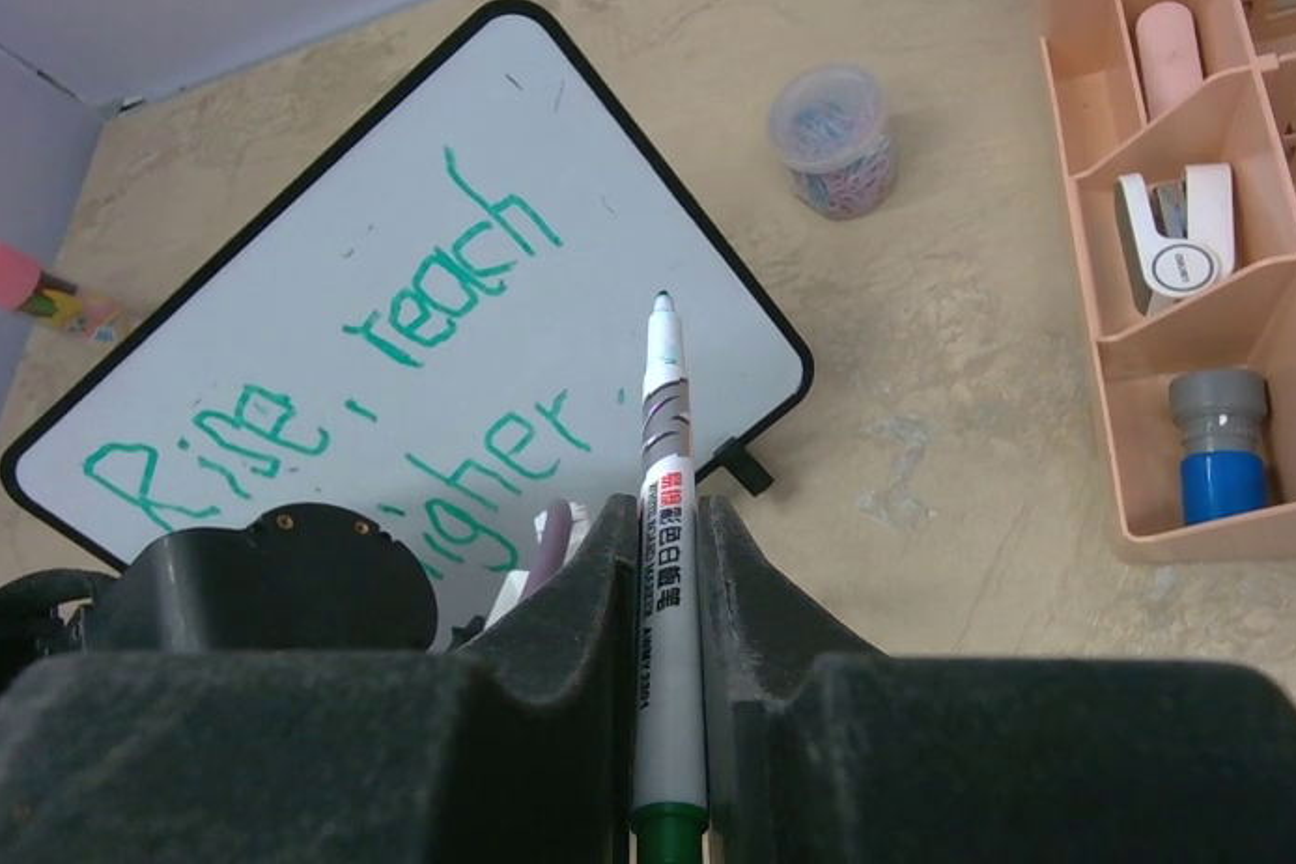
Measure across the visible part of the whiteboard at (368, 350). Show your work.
Real size ≈ 17.4 cm
Endpoints: (250, 222), (532, 528)
Apparent size = √((532 - 250)² + (528 - 222)²) = 416 px
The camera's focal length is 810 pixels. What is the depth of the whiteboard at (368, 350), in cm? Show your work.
Depth = focal length · real size / apparent size = 810 · 17.4 / 416 = 33.9 cm
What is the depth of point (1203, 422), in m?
0.311
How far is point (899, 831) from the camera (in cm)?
3.1
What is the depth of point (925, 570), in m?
0.361
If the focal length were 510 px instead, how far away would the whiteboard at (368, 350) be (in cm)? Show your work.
Depth = focal length · real size / apparent size = 510 · 17.4 / 416 = 21.3 cm
